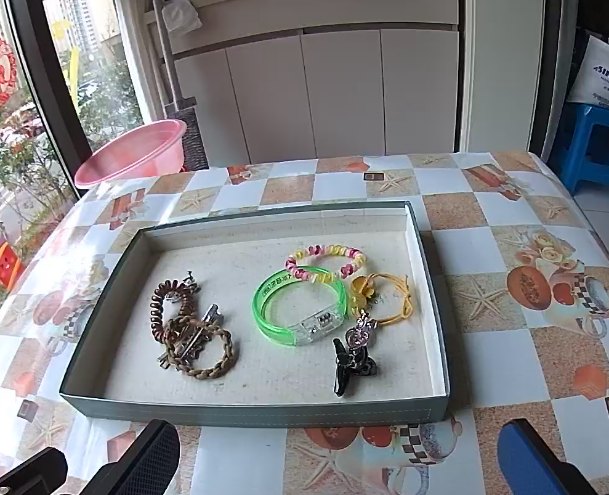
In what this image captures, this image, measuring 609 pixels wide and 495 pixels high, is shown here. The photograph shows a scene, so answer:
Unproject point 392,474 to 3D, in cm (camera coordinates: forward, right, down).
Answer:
(19.7, 5.3, 13.7)

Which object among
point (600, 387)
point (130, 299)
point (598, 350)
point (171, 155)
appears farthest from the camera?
point (171, 155)

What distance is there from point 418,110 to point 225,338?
1371 millimetres

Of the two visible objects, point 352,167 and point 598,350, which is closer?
point 598,350

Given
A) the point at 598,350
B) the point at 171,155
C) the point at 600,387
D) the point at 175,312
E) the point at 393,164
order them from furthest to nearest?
1. the point at 171,155
2. the point at 393,164
3. the point at 175,312
4. the point at 598,350
5. the point at 600,387

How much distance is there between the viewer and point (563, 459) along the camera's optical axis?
0.174 m

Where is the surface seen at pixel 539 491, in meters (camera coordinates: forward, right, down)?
(0.060, 0.054, 0.054)

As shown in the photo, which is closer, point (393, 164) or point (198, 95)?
point (393, 164)

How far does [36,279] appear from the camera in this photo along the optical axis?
1.344 feet

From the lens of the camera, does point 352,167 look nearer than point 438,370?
No

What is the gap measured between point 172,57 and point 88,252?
1.165m

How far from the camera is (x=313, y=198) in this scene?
1.467ft

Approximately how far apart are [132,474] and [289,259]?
25.8 centimetres

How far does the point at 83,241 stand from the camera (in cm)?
45.8

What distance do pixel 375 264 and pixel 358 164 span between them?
0.204 meters

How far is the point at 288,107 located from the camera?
145.9cm

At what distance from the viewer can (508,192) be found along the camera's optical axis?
407 mm

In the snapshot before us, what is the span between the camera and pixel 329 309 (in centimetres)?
28.2

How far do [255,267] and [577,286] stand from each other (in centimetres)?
30.5

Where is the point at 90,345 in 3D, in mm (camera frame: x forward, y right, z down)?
(291, -193, 78)

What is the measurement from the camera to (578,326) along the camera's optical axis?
0.249 meters

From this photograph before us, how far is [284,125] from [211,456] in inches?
56.86

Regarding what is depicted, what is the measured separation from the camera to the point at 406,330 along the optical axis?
277 mm
